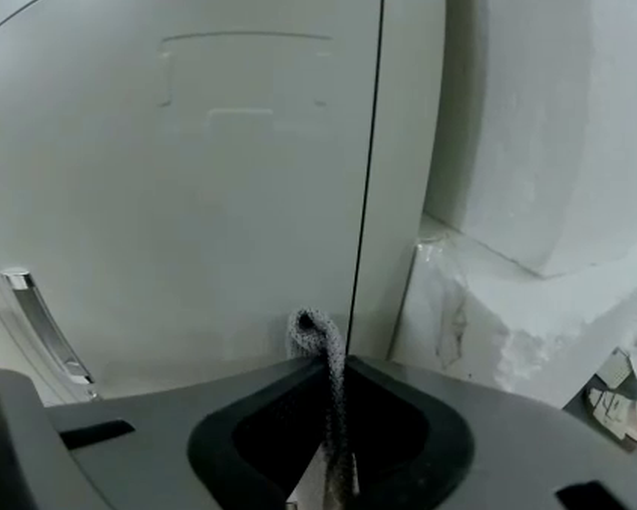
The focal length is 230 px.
1. what depth is the locker door near (212,153) at
Measure in centimeters.
Roughly 8.0cm.
2. the grey cloth near (314,349) further from lens than the surface at (181,181)
(Y/N)
Y.
3. The surface at (485,156): more than 20cm from the lens or not? (Y/N)
N.
